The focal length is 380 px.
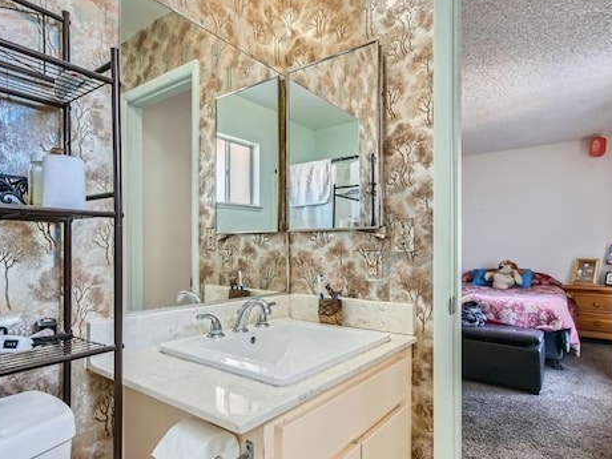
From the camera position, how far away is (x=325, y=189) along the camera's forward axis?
5.69 feet

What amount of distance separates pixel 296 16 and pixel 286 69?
25cm

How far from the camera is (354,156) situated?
1631 mm

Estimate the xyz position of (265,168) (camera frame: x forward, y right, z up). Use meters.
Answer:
(1.82, -0.19, 0.29)

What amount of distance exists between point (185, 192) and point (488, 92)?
310cm

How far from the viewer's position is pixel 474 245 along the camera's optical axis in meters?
5.60

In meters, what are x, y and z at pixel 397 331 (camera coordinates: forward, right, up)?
(1.46, 0.35, -0.40)

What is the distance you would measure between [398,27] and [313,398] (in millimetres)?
1390

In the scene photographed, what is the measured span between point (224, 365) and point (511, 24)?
105 inches

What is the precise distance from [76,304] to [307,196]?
3.39 feet

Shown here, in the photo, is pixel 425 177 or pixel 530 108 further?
pixel 530 108

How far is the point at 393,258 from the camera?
1.51 metres

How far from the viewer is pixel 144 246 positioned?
4.27 ft

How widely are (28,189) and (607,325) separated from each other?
18.3 feet

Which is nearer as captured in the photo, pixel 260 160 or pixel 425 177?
pixel 425 177

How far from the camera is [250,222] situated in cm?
174

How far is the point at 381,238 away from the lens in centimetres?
153

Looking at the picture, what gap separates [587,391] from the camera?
294cm

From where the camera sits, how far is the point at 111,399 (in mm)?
1132

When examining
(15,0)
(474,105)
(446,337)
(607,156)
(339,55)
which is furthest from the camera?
(607,156)

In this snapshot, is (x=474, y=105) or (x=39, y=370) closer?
(x=39, y=370)

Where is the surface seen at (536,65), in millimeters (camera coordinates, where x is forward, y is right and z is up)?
(2958, 1763, 1246)

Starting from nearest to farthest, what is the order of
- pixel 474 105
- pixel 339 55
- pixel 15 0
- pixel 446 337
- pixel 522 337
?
pixel 15 0 → pixel 446 337 → pixel 339 55 → pixel 522 337 → pixel 474 105
